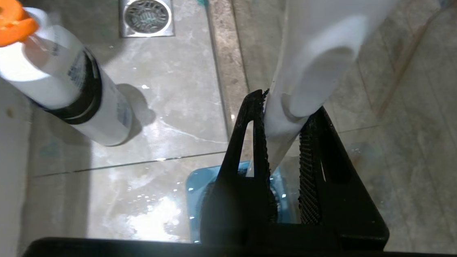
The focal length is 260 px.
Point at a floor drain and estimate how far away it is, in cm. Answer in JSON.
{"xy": [146, 22], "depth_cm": 50.6}
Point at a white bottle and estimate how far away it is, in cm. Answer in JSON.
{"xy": [45, 63], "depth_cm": 21.9}
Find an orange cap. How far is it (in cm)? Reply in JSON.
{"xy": [16, 26], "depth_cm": 18.1}
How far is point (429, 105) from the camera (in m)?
0.548
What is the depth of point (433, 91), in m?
0.562
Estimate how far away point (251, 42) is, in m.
0.473
